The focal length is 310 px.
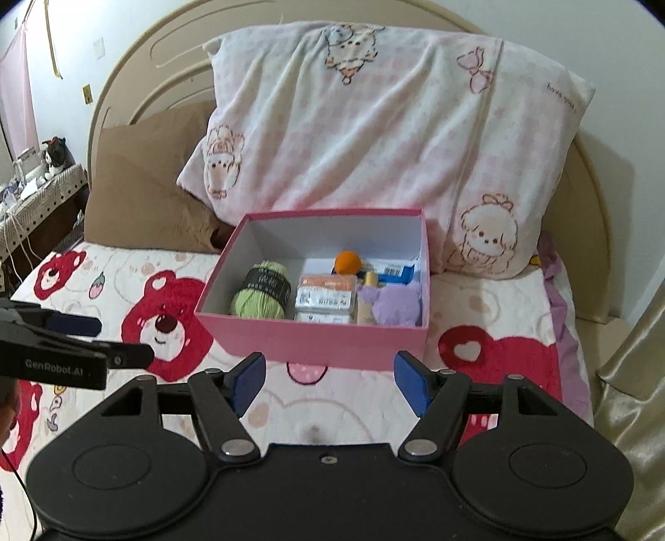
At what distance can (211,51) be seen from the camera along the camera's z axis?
0.41m

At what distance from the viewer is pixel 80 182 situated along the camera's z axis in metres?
1.04

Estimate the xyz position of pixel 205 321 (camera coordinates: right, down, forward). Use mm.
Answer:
(-157, 43, 358)

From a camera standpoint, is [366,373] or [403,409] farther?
[366,373]

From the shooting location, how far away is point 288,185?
49.2 cm

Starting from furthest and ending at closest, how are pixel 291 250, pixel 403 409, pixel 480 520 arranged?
pixel 291 250 → pixel 403 409 → pixel 480 520

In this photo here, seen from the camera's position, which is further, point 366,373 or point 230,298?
point 230,298

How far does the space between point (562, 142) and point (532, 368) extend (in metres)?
0.32

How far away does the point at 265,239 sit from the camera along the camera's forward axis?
509mm

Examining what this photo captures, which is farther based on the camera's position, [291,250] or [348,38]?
[291,250]

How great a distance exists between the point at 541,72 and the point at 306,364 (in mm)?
531

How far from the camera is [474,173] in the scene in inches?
15.10

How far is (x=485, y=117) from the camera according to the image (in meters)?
0.34

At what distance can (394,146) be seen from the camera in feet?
1.34

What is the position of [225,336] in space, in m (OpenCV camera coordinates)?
(-0.139, 0.065, 0.380)

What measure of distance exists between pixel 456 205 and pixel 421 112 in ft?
0.48

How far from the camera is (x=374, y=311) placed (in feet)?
1.25

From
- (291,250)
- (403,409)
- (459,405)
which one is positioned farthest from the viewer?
(291,250)

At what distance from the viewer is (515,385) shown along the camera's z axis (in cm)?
7.7

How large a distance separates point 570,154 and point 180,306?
762 mm

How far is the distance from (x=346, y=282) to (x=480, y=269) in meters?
0.21

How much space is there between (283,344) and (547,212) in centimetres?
53.1

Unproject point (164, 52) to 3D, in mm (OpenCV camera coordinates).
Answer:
(-405, -567, 498)
